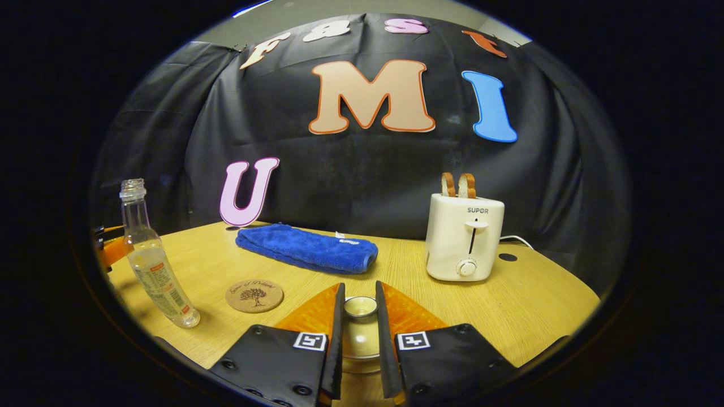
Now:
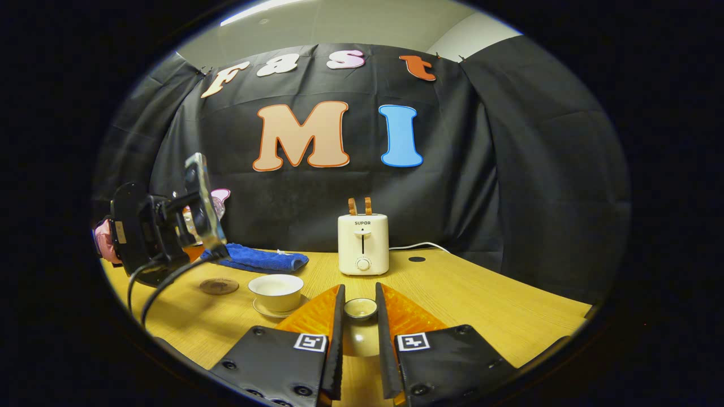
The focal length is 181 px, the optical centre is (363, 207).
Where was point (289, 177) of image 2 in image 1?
[356, 141]
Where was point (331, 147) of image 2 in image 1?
[412, 108]
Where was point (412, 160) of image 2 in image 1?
[507, 135]
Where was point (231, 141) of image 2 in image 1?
[279, 103]
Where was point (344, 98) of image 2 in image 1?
[418, 59]
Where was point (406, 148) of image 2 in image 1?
[499, 120]
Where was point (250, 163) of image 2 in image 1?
[305, 124]
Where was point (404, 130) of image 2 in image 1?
[494, 100]
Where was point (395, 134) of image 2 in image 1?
[485, 103]
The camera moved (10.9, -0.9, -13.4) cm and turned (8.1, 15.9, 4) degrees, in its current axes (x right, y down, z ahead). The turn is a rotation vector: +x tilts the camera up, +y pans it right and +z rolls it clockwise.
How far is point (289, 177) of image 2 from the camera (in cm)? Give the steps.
Same point in image 1: (356, 141)
Lens distortion: too large to triangulate
Estimated depth ≈ 65.5 cm
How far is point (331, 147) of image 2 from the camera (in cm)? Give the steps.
Same point in image 1: (412, 108)
Lens distortion: too large to triangulate
Estimated depth ≈ 65.2 cm
